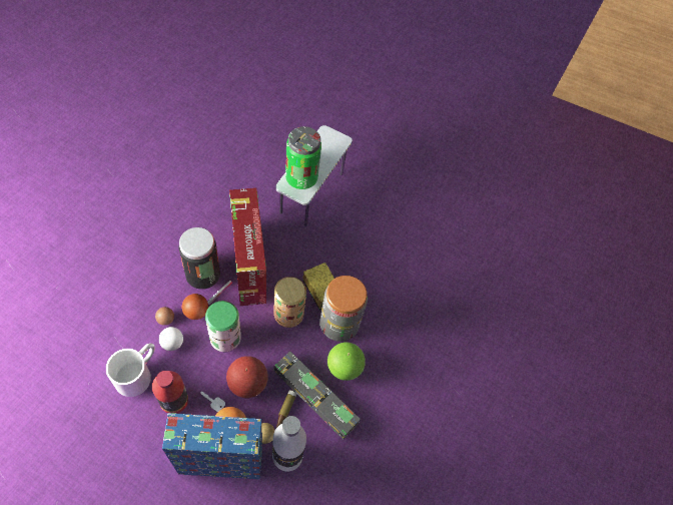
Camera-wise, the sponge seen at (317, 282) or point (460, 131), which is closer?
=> The sponge seen at (317, 282)
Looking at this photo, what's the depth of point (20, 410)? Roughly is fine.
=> 1.2 m
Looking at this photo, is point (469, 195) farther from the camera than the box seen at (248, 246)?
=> Yes
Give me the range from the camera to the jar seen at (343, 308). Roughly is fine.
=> 1.2 m
